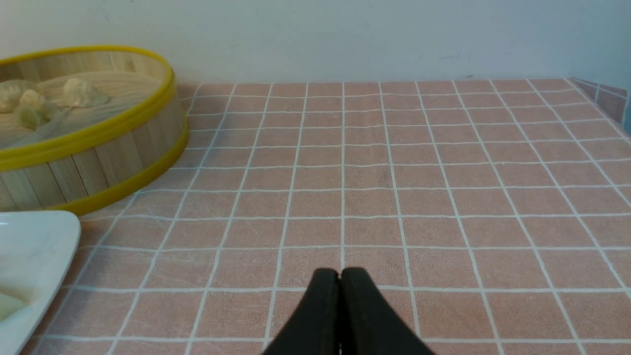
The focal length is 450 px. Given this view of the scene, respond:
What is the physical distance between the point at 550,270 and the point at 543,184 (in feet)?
0.337

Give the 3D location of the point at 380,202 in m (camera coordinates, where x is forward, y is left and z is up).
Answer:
(0.353, -0.044, -0.014)

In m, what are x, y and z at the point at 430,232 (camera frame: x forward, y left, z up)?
(0.322, -0.076, -0.034)

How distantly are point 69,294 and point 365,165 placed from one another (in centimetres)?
24.5

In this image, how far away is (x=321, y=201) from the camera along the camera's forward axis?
35.8 cm

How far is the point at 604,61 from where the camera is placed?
544 mm

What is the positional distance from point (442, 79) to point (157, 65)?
13.23 inches

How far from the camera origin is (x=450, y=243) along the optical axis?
312 millimetres

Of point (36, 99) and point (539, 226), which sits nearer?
point (539, 226)

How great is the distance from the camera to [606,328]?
0.251 meters

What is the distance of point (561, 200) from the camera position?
348 millimetres

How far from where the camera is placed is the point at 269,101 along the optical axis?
520 millimetres

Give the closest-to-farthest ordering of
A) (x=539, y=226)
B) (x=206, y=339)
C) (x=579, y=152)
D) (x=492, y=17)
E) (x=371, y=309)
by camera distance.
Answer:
(x=371, y=309), (x=206, y=339), (x=539, y=226), (x=579, y=152), (x=492, y=17)

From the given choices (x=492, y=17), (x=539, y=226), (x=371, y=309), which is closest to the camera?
(x=371, y=309)

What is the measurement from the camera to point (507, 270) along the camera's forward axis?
28.9cm

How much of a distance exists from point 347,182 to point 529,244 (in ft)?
0.479

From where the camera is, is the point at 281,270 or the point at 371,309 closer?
the point at 371,309

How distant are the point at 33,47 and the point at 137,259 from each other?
39.4 centimetres

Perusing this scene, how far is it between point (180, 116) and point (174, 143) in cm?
2.8

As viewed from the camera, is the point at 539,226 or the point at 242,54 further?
the point at 242,54

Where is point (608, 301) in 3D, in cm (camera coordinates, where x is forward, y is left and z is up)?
(26.6, -16.8, -6.9)

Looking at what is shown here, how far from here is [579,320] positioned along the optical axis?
25.6 centimetres

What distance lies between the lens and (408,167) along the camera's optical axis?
0.393 m
